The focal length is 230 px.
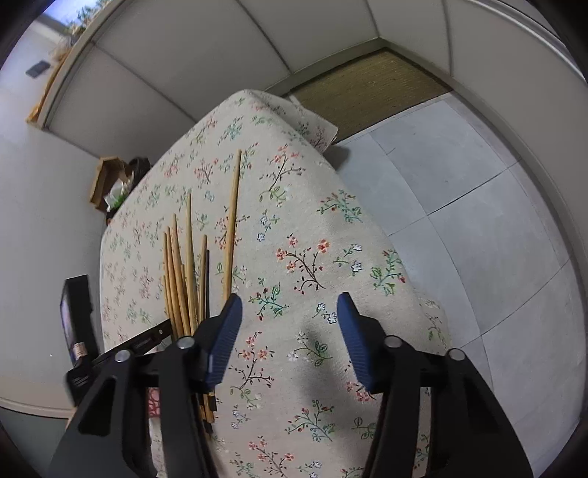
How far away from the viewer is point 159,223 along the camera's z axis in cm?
34.2

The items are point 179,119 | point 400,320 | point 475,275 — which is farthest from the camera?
point 179,119

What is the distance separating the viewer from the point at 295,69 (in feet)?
2.16

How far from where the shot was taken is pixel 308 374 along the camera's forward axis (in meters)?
0.17

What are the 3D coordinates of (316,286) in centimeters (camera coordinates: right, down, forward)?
(2.4, 3.7, 19.3)

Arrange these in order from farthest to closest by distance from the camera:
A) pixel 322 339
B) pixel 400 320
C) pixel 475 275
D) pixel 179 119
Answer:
pixel 179 119 → pixel 475 275 → pixel 322 339 → pixel 400 320

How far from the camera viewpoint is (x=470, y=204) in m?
0.40

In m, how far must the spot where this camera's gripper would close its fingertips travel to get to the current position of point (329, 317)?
0.06

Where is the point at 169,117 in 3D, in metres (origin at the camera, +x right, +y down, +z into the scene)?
(-0.452, -0.472, 0.666)

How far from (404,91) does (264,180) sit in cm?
65.4

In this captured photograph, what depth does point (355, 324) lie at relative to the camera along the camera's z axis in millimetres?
91

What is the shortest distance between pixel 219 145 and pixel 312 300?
26.9 cm

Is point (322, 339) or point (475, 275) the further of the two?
point (475, 275)

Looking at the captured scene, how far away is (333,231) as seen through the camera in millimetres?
198

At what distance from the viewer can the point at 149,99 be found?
0.57m

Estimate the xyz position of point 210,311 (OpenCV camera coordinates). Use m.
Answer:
(-0.092, 0.079, 0.243)

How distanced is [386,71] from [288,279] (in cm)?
84.7

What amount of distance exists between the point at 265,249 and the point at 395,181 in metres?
0.42

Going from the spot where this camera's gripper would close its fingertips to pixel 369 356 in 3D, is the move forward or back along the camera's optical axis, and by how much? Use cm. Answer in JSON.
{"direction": "back", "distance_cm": 5.7}

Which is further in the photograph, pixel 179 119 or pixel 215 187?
pixel 179 119

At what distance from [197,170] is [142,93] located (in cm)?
58.1

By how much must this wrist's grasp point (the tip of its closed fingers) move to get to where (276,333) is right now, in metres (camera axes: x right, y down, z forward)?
(-0.013, 0.046, 0.069)

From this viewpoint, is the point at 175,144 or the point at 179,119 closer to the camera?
the point at 175,144

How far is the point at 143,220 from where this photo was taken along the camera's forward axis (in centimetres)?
37.4

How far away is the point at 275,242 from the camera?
0.741 ft

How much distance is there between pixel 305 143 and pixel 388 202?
30.8 centimetres

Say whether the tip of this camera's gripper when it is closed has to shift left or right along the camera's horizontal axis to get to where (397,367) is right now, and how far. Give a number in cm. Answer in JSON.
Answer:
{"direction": "right", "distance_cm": 3.5}
